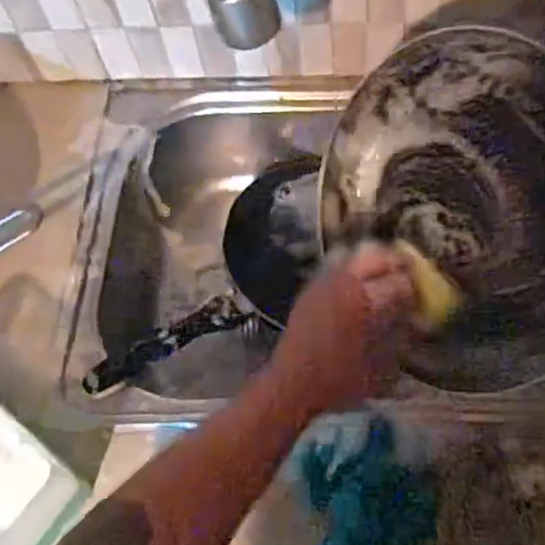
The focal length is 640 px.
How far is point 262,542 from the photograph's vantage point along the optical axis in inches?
20.96

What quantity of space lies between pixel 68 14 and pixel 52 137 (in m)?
0.146

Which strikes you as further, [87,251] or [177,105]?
[177,105]

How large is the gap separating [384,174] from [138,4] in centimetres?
33.1

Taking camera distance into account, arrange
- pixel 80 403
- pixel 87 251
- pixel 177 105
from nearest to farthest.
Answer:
pixel 80 403
pixel 87 251
pixel 177 105

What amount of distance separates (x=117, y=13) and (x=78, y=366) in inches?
14.44

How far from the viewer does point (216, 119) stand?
845mm

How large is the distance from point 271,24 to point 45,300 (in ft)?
1.172

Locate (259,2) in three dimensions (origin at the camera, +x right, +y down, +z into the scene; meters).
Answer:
(-0.009, -0.196, 0.461)

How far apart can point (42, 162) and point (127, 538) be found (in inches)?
21.28

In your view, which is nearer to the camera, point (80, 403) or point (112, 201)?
point (80, 403)

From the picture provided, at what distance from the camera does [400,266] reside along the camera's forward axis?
1.642 ft

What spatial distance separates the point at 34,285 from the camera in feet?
2.174

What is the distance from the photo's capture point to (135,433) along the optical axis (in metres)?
0.600

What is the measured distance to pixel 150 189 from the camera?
78.2cm

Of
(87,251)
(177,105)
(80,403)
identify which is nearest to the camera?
(80,403)

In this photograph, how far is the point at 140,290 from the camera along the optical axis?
0.749 metres

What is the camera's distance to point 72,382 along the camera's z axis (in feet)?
2.035

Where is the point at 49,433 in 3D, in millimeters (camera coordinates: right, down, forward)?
(-197, 143, 593)

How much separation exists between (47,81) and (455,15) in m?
0.467

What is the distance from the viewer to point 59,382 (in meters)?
0.620

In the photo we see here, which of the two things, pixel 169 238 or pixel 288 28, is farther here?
pixel 169 238

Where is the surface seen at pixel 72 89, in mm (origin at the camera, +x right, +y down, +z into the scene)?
(-234, -217, 770)
